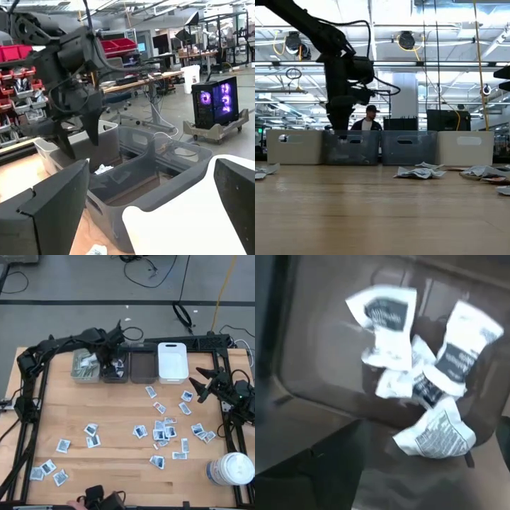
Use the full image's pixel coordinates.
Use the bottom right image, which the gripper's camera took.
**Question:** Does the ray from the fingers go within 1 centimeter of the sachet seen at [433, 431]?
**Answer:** no

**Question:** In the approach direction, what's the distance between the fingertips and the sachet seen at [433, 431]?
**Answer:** 1.2 inches

